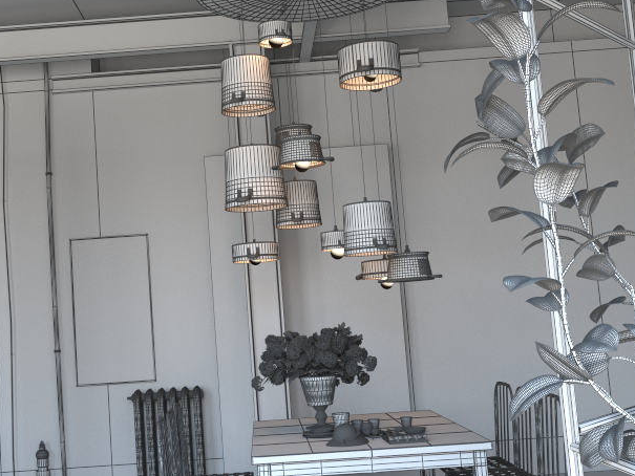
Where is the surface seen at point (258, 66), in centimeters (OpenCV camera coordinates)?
(-36, -106, 572)

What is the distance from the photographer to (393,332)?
8.27 m

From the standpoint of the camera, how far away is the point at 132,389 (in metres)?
8.24

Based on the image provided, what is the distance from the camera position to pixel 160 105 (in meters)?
8.50

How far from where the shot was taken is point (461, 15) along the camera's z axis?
9.19 meters

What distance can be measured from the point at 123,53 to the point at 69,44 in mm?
474

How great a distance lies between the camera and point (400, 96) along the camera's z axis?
8.64 m

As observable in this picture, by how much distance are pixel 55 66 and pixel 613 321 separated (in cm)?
557

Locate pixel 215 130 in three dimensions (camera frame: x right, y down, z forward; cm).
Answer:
(-94, -99, 851)

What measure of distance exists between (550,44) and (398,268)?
4025 millimetres

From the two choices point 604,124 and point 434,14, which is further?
point 604,124

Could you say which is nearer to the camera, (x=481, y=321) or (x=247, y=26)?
(x=247, y=26)

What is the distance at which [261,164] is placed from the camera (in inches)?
234

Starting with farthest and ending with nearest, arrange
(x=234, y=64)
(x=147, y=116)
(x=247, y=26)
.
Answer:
(x=147, y=116)
(x=247, y=26)
(x=234, y=64)

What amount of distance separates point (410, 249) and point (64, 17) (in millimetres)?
3752

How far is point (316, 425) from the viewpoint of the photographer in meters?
5.90

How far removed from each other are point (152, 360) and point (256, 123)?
2318 mm

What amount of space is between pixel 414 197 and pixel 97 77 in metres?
3.12

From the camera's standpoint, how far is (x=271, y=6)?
6.48 m

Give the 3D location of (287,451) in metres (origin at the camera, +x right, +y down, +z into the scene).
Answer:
(-0.16, 1.12, 4.93)

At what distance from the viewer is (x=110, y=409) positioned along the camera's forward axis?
822 centimetres

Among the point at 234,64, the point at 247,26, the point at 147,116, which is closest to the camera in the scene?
the point at 234,64
